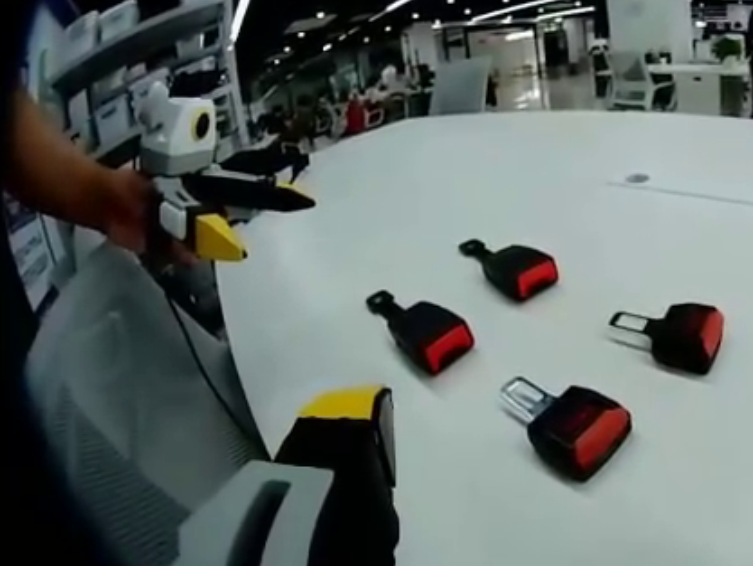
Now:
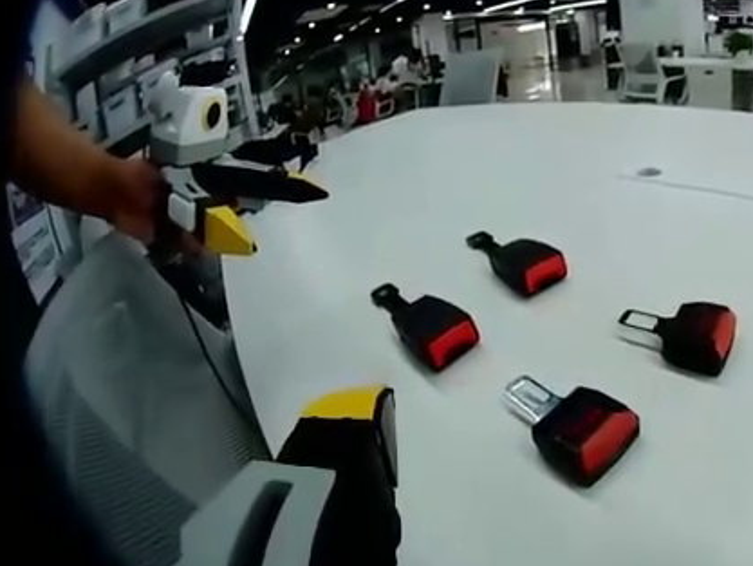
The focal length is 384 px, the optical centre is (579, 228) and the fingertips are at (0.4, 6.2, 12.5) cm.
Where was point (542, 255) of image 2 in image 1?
[534, 261]
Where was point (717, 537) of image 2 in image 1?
[711, 530]
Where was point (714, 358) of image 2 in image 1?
[702, 357]
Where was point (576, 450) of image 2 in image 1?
[569, 446]
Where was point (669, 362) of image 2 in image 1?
[658, 361]
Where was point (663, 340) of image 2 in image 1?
[652, 341]
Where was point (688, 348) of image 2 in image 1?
[677, 347]
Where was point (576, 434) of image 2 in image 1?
[570, 431]
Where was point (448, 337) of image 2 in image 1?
[444, 341]
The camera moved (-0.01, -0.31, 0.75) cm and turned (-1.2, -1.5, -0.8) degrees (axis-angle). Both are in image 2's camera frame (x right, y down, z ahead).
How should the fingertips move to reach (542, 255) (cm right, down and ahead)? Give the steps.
In image 1: (534, 261)
Lens distortion: small
Corrected for the turn = (534, 261) rotated by (1.2, 1.5, 0.8) degrees = (544, 252)
Disparity in y = 252 - 255 = -3 px, too small to triangulate
Estimated depth: about 36.9 cm
Right of the camera = (x - centre x) * depth / focal length = (542 - 579) * 36.9 / 384 = -3.6 cm
Down from the camera = (y - centre y) * depth / focal length = (255 - 228) * 36.9 / 384 = 2.6 cm
From the fingertips = (right, down, depth) - fingertips = (-3.6, 2.6, 36.9) - (0.4, 6.2, 12.5) = (-4.0, -3.6, 24.4) cm
Between the fingers? no
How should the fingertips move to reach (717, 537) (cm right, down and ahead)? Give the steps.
In image 1: (711, 530)
Lens distortion: too large to triangulate
Estimated depth: about 14.4 cm
Right of the camera: about 7.3 cm
Down from the camera: about 16.4 cm
From the fingertips = (right, down, depth) - fingertips = (7.3, 16.4, 14.4) - (0.4, 6.2, 12.5) = (6.9, 10.2, 1.9) cm
Between the fingers? no
